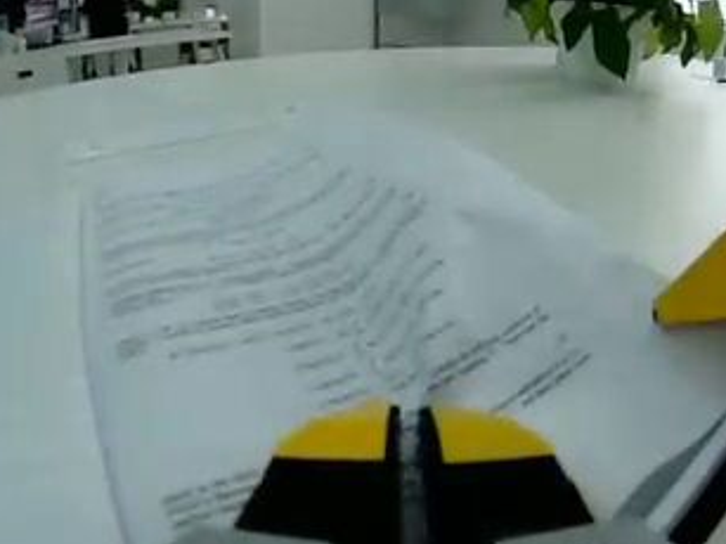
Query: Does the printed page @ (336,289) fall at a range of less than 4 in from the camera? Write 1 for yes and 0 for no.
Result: 0
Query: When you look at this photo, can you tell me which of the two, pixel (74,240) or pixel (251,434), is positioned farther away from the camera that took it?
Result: Pixel (74,240) is the farther one.
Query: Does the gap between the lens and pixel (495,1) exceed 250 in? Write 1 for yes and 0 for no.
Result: 0
